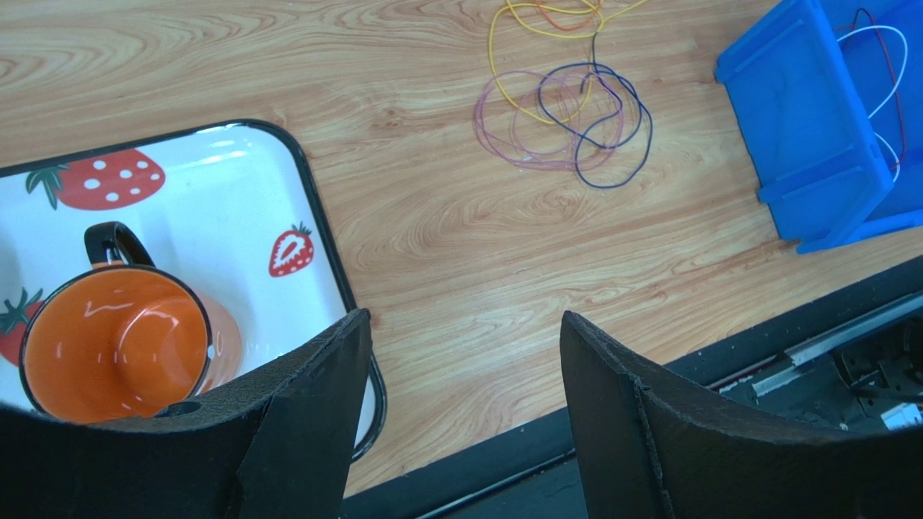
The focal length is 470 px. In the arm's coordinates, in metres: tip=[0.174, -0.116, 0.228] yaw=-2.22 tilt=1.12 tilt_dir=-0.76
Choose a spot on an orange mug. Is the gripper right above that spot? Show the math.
Orange mug: at (114, 341)
Going straight down, the gripper lands at: (402, 354)
Gap right in the image ~ -0.190 m
Gap up in the image ~ 0.002 m
Image right, in the arm's axes = (cos(yaw), sin(yaw)) = (cos(-2.22), sin(-2.22)) = (-0.605, -0.797)
Image up, in the arm's axes = (-sin(yaw), cos(yaw)) = (0.797, -0.605)
Move = gap right * image right + gap up * image up = -0.190 * (-0.605, -0.797) + 0.002 * (0.797, -0.605) = (0.117, 0.150) m
Target = tip + move = (0.174, -0.116) + (0.117, 0.150) = (0.291, 0.034) m
Length of the move = sqrt(0.117**2 + 0.150**2) = 0.190 m
Lined up (within 0.02 m)? 0.190 >= 0.02, so no
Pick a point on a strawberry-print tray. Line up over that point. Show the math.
Strawberry-print tray: at (244, 189)
Going straight down, the gripper lands at: (402, 354)
Gap right in the image ~ -0.126 m
Gap up in the image ~ 0.119 m
Image right, in the arm's axes = (cos(yaw), sin(yaw)) = (cos(-2.22), sin(-2.22)) = (-0.605, -0.797)
Image up, in the arm's axes = (-sin(yaw), cos(yaw)) = (0.797, -0.605)
Move = gap right * image right + gap up * image up = -0.126 * (-0.605, -0.797) + 0.119 * (0.797, -0.605) = (0.171, 0.028) m
Target = tip + move = (0.174, -0.116) + (0.171, 0.028) = (0.345, -0.088) m
Length of the move = sqrt(0.171**2 + 0.028**2) = 0.173 m
Already lined up (within 0.02 m)? 0.173 >= 0.02, so no
